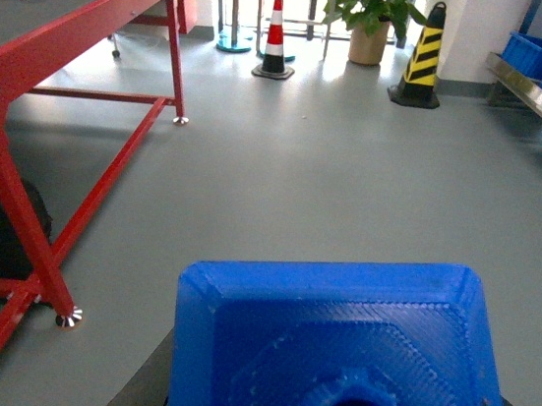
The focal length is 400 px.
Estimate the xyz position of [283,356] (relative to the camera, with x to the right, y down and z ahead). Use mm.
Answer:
(2, 25, 62)

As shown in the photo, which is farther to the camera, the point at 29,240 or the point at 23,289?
the point at 23,289

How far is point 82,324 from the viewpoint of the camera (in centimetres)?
124.3

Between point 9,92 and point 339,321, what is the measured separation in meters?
1.007

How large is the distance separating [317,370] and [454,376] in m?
0.021

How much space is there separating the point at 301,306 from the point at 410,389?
0.021 metres

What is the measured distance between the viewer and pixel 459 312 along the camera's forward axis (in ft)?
0.206

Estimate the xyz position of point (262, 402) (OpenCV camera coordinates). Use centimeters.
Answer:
(-0.1, 3.2, 6.2)

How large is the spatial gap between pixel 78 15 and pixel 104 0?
0.191 m

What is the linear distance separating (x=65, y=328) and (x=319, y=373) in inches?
54.73

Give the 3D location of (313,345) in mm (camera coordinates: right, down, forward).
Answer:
(7, 23, 62)

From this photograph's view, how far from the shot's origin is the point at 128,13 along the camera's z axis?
1.434 metres

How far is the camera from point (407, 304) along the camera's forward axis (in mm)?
63

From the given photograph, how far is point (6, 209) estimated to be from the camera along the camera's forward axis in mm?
924

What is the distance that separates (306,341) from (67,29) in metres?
1.234

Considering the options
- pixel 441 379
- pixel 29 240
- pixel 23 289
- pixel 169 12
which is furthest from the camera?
pixel 169 12

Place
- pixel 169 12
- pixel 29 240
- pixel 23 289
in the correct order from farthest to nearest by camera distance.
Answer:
pixel 169 12 > pixel 23 289 > pixel 29 240

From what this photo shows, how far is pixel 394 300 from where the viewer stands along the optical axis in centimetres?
6.3

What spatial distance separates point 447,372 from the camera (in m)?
0.061

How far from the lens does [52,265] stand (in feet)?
3.584

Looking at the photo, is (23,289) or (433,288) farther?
(23,289)

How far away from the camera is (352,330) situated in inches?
2.43
